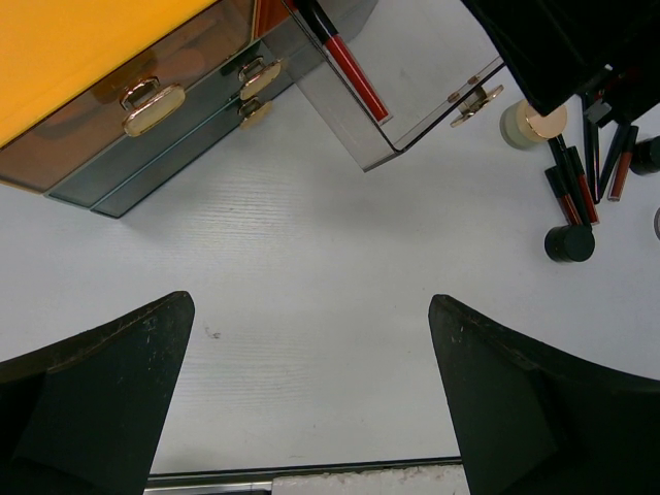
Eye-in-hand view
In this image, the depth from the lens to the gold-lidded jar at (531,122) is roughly 45 centimeters.
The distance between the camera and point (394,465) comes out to 45 centimeters.
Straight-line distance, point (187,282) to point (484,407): 36 centimeters.
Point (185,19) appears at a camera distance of 19 centimeters.
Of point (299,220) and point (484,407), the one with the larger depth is point (299,220).
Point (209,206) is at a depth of 41 centimeters.
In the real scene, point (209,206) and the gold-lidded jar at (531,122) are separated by 36 centimeters, point to point.
